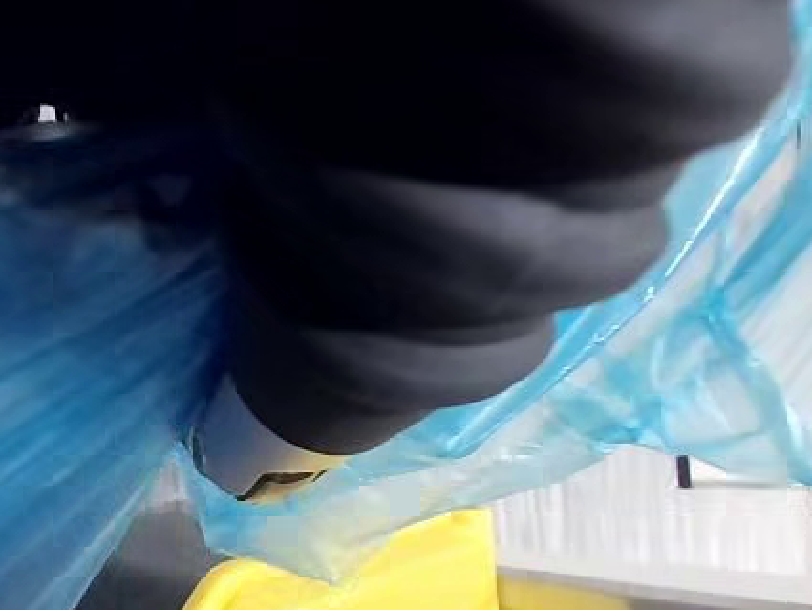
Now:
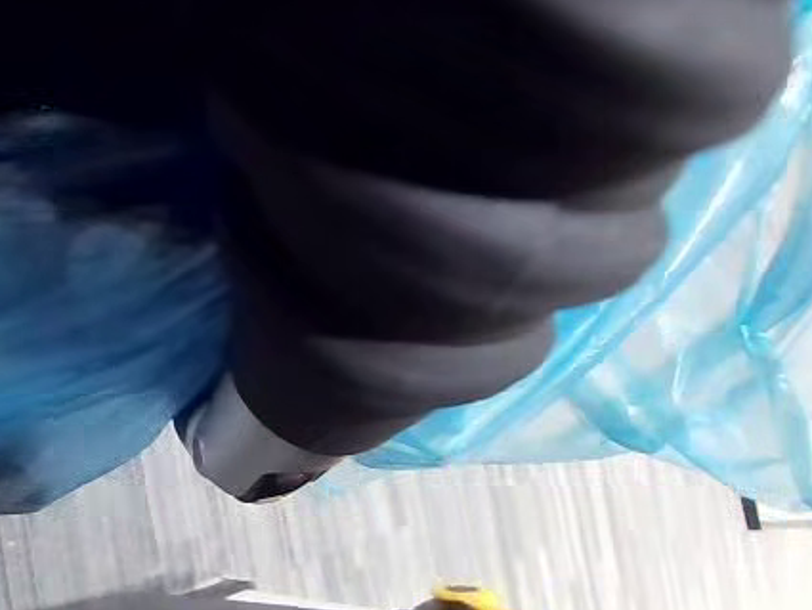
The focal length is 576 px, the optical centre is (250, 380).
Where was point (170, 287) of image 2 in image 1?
on the gripper
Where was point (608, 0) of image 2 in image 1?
on the gripper
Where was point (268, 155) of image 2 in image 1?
on the gripper
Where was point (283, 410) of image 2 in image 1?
on the gripper
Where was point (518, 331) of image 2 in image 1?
on the gripper
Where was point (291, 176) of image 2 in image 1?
on the gripper
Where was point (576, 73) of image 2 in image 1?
on the gripper
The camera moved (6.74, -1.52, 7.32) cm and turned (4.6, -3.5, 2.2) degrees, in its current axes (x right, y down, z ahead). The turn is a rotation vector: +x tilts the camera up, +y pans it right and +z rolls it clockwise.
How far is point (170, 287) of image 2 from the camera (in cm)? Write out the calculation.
Match in image 1: it moves with the camera, so can't triangulate
Estimated depth ≈ 9.9 cm
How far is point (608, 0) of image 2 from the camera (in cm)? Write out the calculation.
Match in image 1: it moves with the camera, so can't triangulate
Estimated depth ≈ 4.3 cm
